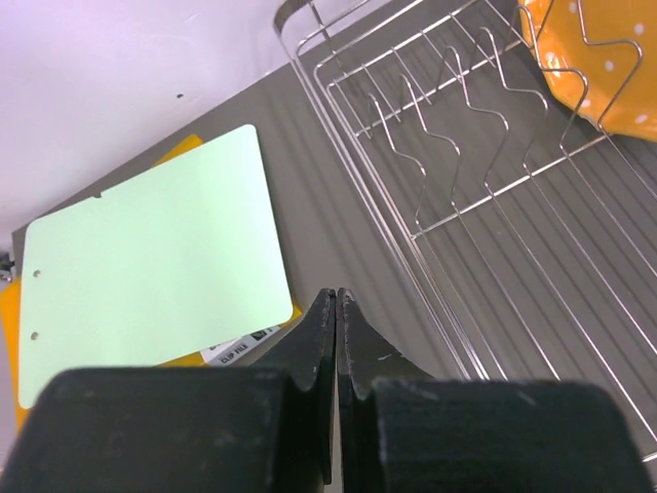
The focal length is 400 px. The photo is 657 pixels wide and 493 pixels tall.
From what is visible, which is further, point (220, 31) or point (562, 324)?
point (220, 31)

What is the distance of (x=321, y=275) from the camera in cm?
35.8

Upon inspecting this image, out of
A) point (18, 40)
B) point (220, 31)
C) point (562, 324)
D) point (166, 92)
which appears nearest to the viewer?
point (562, 324)

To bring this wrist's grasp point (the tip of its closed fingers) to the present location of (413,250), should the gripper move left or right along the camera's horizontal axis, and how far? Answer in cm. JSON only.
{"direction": "right", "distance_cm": 6.5}

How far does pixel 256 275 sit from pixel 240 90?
0.216 m

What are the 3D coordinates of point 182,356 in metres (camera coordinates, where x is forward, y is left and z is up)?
(0.359, 0.136, -0.099)

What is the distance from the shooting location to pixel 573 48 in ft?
0.943

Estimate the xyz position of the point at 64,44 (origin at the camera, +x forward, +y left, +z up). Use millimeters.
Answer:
(330, 225, 169)

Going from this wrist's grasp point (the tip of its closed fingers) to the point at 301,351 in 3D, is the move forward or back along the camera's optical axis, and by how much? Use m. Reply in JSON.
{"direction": "back", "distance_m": 0.061}

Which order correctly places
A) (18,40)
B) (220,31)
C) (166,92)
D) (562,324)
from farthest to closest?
(166,92) > (220,31) > (18,40) > (562,324)

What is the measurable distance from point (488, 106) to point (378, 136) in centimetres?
9.8

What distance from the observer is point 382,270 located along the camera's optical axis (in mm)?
342

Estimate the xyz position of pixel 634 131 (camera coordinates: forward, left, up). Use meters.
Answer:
(0.269, -0.205, 0.078)

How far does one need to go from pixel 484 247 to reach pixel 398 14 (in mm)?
248

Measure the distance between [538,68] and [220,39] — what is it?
29.2 centimetres

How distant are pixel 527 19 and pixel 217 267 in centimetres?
33.6

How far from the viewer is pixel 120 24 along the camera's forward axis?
33.3 cm

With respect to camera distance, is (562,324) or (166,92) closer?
(562,324)

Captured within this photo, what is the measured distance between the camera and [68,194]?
0.480 meters

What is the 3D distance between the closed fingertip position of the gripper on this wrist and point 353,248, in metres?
0.207

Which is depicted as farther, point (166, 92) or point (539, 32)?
point (166, 92)

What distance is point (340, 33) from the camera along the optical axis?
0.414 m

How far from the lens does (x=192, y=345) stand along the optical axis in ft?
1.178

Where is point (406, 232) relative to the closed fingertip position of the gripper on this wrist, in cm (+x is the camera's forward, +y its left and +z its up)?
(19.4, -6.1, 3.2)

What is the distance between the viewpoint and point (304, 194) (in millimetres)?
383

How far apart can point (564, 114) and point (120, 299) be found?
0.441 meters

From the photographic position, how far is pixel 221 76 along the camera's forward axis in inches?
16.47
